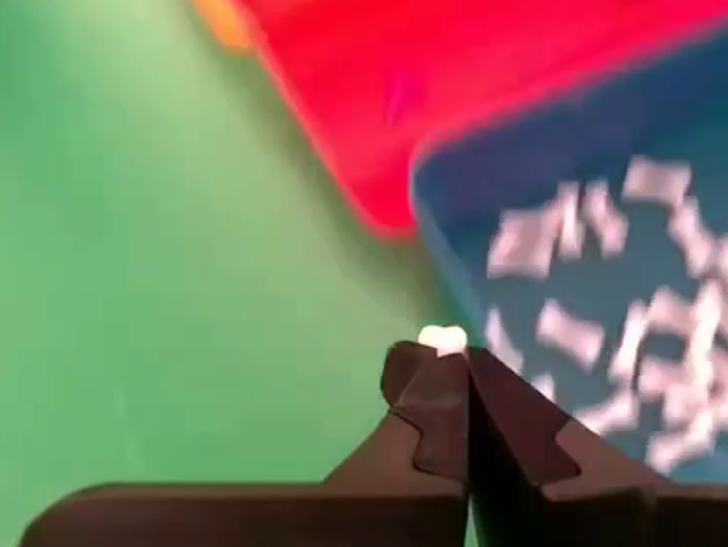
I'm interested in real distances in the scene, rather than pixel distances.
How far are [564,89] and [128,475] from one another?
8.27 inches

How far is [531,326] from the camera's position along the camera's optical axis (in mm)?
206

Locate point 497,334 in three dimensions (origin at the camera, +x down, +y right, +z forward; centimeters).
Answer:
(2.3, 5.0, 20.7)

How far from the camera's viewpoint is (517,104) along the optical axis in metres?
0.182

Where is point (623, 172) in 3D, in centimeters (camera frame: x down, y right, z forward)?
(-4.2, 10.7, 22.3)

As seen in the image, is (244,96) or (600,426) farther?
(244,96)

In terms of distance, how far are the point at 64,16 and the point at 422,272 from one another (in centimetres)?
26.8

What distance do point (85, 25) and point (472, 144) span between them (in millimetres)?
264

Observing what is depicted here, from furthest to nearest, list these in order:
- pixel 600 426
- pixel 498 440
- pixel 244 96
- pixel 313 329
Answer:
pixel 244 96 > pixel 313 329 > pixel 600 426 > pixel 498 440

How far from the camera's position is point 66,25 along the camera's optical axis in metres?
0.335

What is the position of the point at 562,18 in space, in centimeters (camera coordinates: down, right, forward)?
(-12.6, 9.9, 26.9)

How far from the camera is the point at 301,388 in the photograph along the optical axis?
0.222 meters

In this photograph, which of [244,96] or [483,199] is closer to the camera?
[483,199]

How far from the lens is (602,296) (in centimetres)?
20.5

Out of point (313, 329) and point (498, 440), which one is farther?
point (313, 329)

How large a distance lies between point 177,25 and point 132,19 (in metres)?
0.029

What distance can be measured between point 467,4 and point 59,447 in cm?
26.7

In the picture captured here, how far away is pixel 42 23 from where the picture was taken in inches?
13.30

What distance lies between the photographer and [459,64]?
10.56 inches

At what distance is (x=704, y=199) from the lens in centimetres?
21.3

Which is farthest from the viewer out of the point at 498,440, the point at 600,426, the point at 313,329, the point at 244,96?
the point at 244,96

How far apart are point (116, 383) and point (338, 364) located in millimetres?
90

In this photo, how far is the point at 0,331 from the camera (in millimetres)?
252
